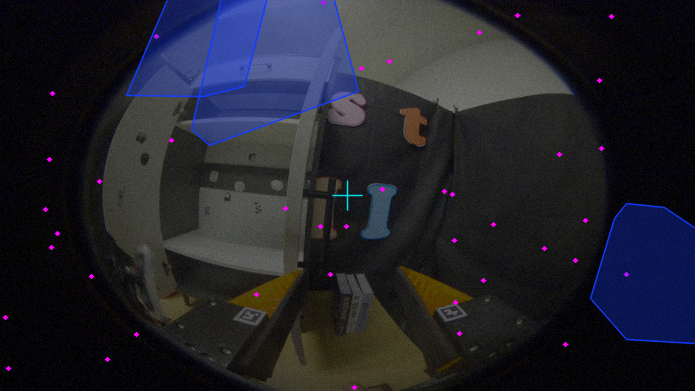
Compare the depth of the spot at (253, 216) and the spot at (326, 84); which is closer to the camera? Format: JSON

{"result": "spot at (326, 84)"}

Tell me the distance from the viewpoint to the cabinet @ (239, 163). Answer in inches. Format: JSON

{"result_in": 22.5}

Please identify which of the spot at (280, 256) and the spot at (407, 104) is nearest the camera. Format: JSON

{"result": "spot at (280, 256)"}

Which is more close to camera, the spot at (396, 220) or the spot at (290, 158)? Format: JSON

{"result": "spot at (290, 158)"}

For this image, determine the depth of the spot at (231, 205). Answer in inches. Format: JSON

{"result_in": 22.8}

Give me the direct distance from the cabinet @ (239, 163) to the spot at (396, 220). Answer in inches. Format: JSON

{"result_in": 31.6}

